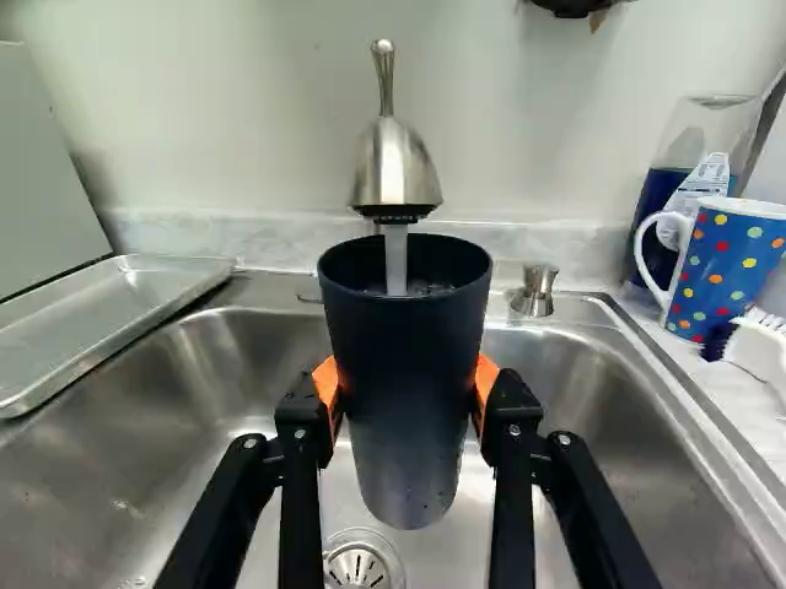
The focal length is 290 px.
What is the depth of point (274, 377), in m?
0.43
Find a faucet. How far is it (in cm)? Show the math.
Position in the image: (533, 301)
Edges: (530, 316), (537, 263)
Span in pixels = √((537 − 530)² + (316 − 263)²) = 53 px
Physical span ≈ 6.6 cm
Distance = focal length × physical span / span in pixels = 290 × 6.6 / 53 = 36.1 cm
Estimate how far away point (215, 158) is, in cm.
45.6
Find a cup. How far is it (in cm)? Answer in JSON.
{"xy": [732, 244], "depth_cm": 26.7}
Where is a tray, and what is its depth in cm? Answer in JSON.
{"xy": [69, 324], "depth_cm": 40.9}
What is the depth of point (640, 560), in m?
0.08
